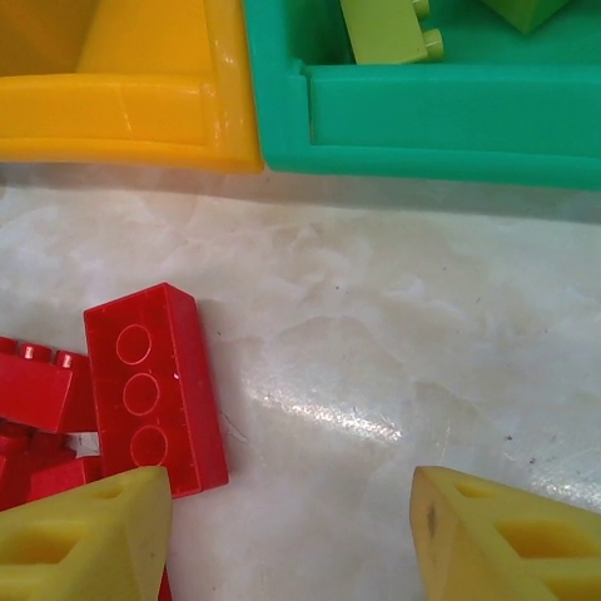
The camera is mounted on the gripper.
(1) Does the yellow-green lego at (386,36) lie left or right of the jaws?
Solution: right
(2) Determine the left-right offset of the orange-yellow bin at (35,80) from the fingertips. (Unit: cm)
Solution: left by 8.3
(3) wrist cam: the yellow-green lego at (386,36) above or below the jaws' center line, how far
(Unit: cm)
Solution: up by 8.1
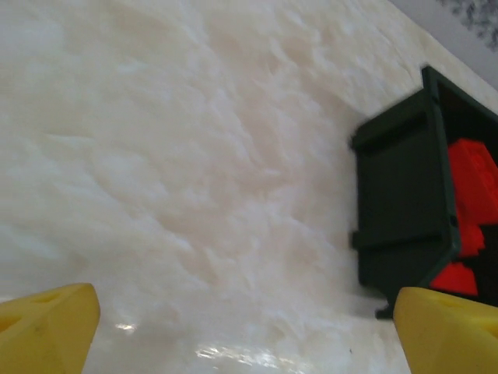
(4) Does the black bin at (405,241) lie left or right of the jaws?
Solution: right
